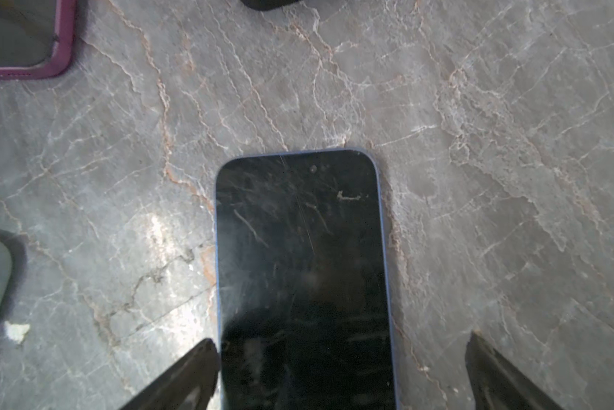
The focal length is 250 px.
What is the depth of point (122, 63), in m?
0.12
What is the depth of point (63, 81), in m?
0.12
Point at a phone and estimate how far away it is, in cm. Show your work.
Location: (307, 366)
Edges: (218, 300), (387, 293)
Span in pixels = sqrt((387 - 218)**2 + (300 - 293)**2) = 169 px
Real span ~ 7.0 cm
Distance = focal length * real span / span in pixels = 250 * 7.0 / 169 = 10.4 cm
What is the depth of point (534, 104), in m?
0.12
